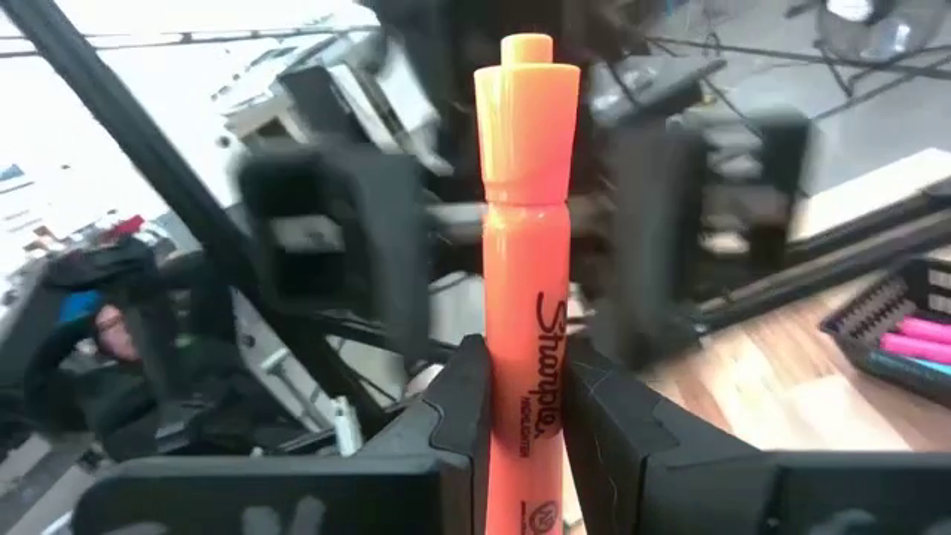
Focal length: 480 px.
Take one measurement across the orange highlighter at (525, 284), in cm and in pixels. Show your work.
True size ≈ 1.5 cm
Endpoints: (485, 284), (568, 284)
Size in the image = 568 − 485 = 83 px
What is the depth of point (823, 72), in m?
2.912
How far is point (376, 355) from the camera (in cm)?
62.0
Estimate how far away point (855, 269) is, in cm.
47.8
